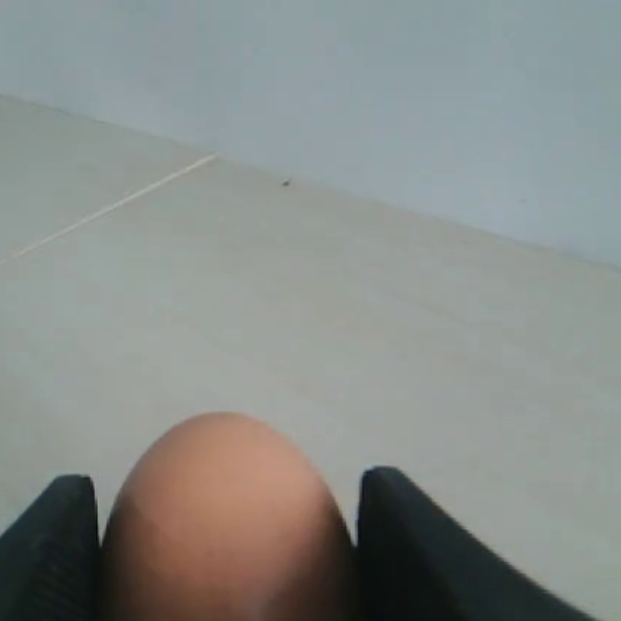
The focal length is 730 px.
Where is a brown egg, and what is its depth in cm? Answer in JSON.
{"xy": [229, 606], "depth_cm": 9.6}
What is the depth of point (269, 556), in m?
0.099
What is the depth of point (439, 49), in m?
0.496
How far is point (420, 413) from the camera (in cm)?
40.9
